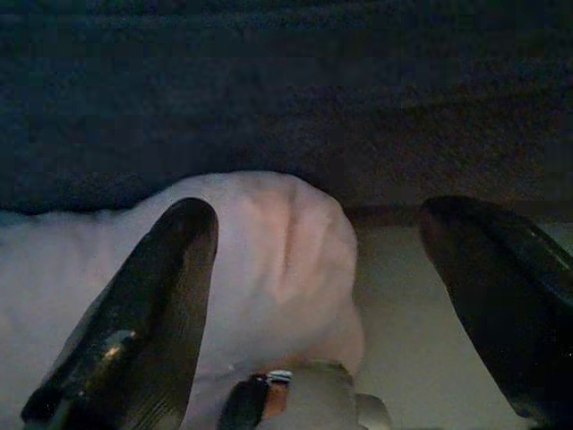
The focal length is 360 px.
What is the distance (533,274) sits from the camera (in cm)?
6.2

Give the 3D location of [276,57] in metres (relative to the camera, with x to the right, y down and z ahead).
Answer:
(-0.003, -0.049, 0.114)

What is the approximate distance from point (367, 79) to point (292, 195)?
0.058m

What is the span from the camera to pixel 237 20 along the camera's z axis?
0.107 meters

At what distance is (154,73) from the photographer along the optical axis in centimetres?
12.1

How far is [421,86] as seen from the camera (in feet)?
0.390

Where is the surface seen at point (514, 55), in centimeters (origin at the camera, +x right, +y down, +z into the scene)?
(7.0, -4.8, 10.8)

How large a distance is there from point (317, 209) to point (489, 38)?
0.085 meters

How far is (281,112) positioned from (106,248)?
0.109 m

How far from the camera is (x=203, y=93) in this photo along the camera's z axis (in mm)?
126

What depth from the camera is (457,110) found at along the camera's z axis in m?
0.127

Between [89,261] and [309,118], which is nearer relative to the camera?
[309,118]

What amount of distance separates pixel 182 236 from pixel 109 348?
0.027m

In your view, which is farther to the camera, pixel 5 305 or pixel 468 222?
pixel 5 305

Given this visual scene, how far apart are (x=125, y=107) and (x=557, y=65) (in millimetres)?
145

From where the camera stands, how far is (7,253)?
17.6cm

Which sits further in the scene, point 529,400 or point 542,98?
point 542,98

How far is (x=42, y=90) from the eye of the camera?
12.8 cm

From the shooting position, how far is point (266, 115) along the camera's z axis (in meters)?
0.132

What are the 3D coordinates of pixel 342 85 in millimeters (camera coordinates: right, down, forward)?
(19, -42, 120)

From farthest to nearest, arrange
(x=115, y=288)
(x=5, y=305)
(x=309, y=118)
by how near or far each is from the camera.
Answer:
(x=5, y=305) → (x=309, y=118) → (x=115, y=288)

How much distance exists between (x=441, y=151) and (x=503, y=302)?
0.292 feet

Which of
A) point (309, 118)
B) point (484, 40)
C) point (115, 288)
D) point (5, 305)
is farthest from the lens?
point (5, 305)
